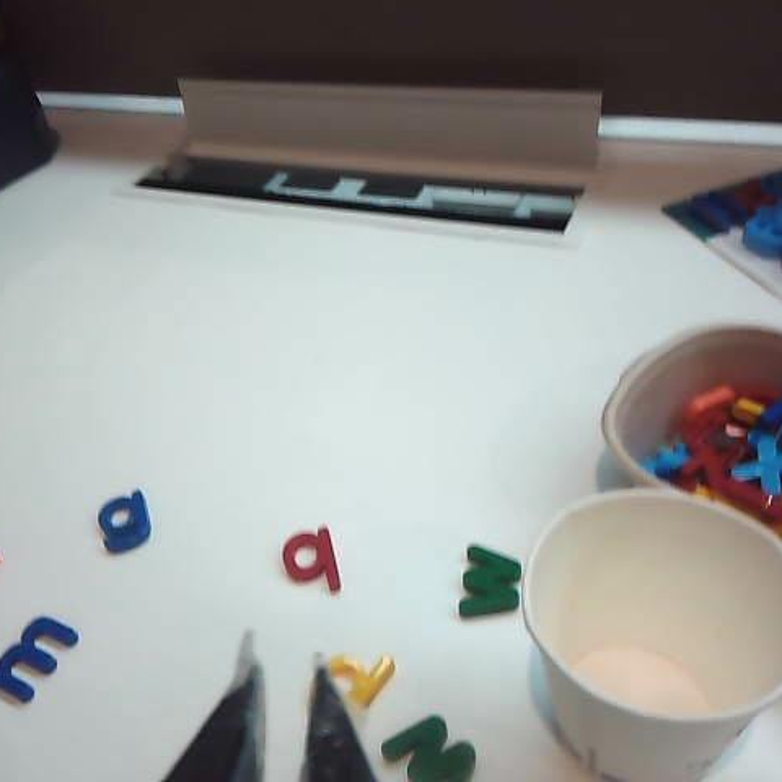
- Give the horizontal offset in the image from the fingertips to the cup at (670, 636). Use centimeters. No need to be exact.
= right 12
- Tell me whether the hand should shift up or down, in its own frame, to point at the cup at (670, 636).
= down
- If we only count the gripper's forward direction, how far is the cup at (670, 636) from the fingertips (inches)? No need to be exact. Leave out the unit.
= 5
